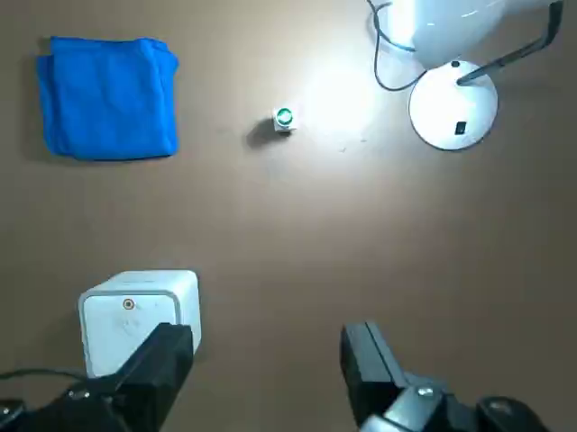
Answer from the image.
Operator: If I'm looking through this camera, how far away is the surface at (x=433, y=51)? A rough figure will do. Reply in plain English.
Robot: Looks like 27 cm.
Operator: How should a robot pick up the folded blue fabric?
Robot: Pinch it gently by a folded edge
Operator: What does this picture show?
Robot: A brown tabletop with a folded blue cloth, a small white cube with a green circle on top, a white lamp and a white box-shaped object, with black gripper parts at the bottom edge.
Operator: What's the camera's distance to the small dark switch @ (x=460, y=127)? A rough figure will do. Reply in plain English.
Robot: Looks like 55 cm.
Operator: Calculate the distance from the small dark switch @ (x=460, y=127) to the surface at (x=530, y=148). A rough figure will do. Reply in plain English.
Robot: 13 cm
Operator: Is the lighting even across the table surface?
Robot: No, there is a bright glare near the top
